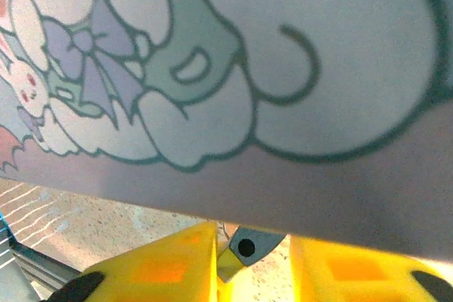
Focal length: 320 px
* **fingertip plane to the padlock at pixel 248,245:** 1.2 cm.
